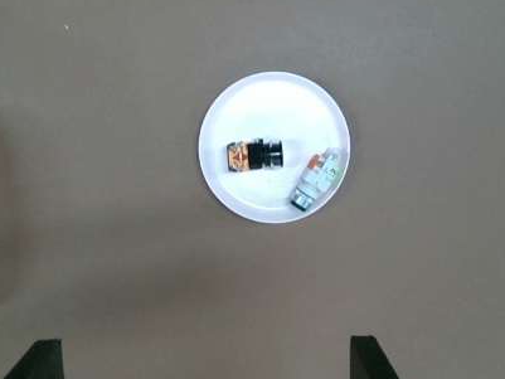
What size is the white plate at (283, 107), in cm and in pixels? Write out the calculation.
Real size ~ 18.5 cm
Edges: (274, 72), (274, 222)
Size in pixels = 222 - 72 = 150 px
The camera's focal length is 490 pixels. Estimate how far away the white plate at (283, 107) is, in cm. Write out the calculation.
Distance = focal length * real size / size in pixels = 490 * 18.5 / 150 = 60.4 cm
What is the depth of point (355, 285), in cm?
62.8
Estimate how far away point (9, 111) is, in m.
0.613
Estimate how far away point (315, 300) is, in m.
0.631
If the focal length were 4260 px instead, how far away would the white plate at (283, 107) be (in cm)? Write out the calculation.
Distance = focal length * real size / size in pixels = 4260 * 18.5 / 150 = 525.4 cm
